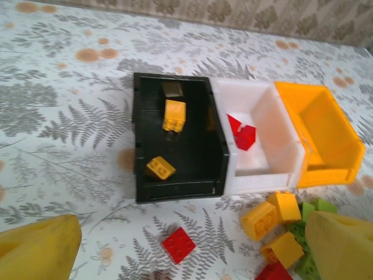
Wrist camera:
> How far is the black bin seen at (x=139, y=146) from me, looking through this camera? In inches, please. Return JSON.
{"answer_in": 10.7}
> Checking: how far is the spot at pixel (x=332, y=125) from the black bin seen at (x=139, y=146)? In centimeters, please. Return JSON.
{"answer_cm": 35.0}
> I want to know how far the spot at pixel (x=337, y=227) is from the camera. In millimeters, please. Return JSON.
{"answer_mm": 75}
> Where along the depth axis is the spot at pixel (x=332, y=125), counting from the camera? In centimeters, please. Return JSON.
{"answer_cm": 41.0}
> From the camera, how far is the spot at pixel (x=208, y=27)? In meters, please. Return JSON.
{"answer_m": 0.582}
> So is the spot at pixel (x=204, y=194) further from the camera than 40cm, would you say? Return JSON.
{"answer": false}
